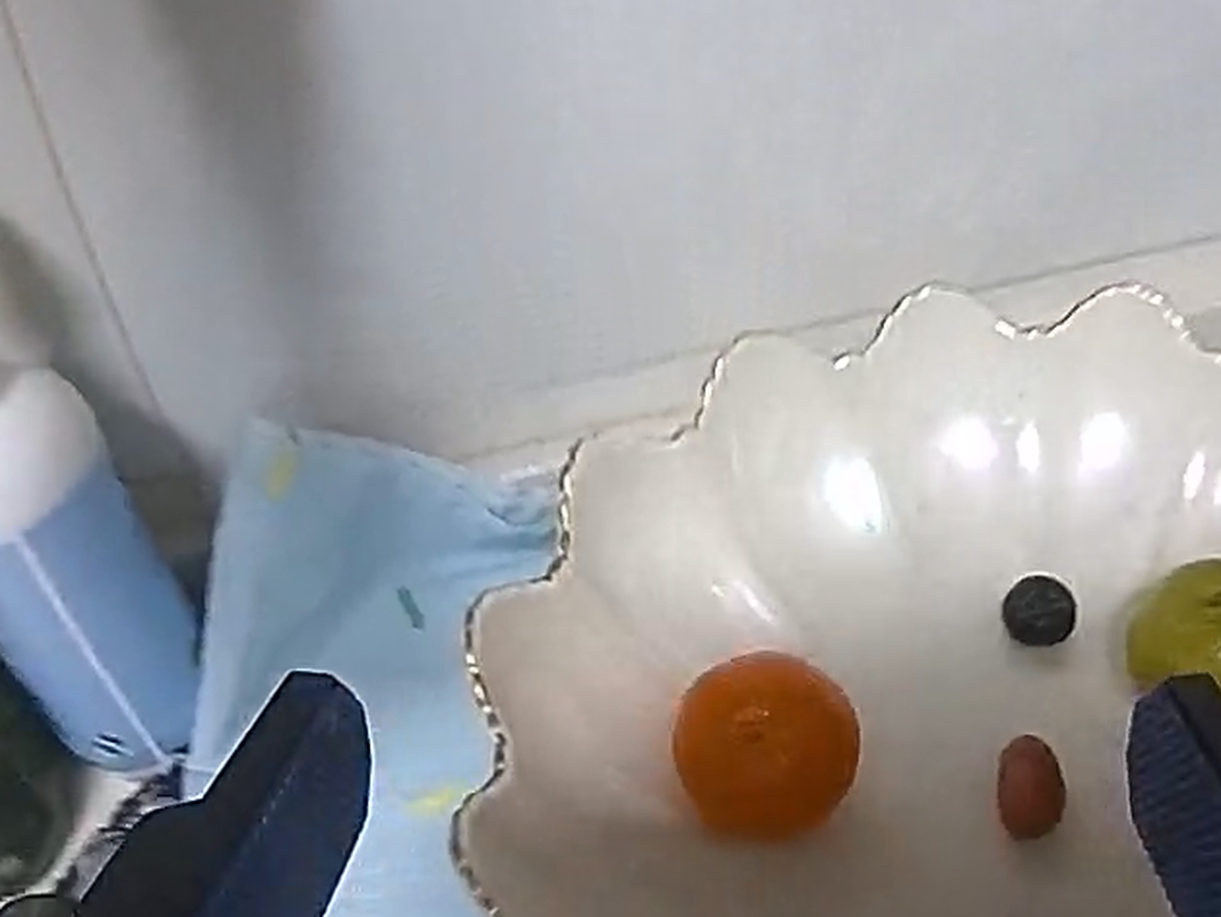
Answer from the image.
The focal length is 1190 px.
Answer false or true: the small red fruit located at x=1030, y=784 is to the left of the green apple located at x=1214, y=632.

true

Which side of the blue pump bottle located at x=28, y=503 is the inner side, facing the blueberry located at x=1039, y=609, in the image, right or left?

right

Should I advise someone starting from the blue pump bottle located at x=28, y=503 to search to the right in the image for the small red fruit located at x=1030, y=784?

yes

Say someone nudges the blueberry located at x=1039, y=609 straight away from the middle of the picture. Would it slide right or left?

right

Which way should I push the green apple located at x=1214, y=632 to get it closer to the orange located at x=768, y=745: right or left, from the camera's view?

left

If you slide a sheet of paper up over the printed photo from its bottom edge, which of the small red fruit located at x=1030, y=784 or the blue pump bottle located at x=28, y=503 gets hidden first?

the small red fruit

